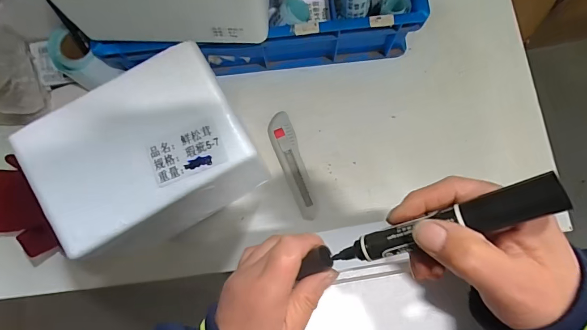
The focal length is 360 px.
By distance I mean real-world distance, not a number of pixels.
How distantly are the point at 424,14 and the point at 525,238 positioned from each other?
34.5cm

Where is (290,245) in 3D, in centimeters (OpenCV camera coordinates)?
(-0.2, 5.4, 23.9)

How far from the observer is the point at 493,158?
0.51 meters

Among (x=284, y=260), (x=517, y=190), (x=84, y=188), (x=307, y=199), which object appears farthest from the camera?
(x=307, y=199)

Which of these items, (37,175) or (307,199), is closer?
(37,175)

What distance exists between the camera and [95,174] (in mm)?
292

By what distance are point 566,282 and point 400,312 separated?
0.11 m

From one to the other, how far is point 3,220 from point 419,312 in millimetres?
590

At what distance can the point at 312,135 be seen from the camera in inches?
20.67

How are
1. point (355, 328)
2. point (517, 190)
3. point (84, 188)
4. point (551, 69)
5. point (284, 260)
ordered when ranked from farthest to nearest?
point (551, 69)
point (84, 188)
point (355, 328)
point (284, 260)
point (517, 190)

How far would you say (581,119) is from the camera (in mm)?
1268

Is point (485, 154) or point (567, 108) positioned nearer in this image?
point (485, 154)

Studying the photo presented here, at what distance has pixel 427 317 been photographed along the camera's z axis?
26.5 cm

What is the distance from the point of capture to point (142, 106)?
11.66 inches

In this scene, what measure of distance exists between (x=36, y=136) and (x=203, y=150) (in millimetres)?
136

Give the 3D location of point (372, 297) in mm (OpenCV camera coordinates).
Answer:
(58, 97, 261)

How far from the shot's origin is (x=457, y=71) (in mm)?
532

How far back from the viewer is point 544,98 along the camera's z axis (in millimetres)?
1296

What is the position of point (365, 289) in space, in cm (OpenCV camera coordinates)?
(5.3, 9.1, 26.1)

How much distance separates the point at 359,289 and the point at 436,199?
0.312ft

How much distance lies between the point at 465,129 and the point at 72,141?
492 millimetres

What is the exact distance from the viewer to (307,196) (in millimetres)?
505

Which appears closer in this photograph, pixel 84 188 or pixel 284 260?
pixel 284 260
